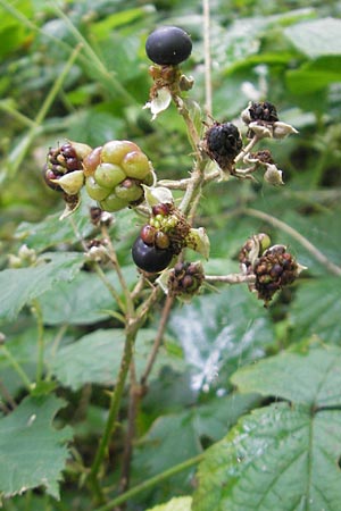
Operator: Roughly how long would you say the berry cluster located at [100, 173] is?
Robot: about 0.8 inches
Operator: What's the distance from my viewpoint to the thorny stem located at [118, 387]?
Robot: about 8.7 inches
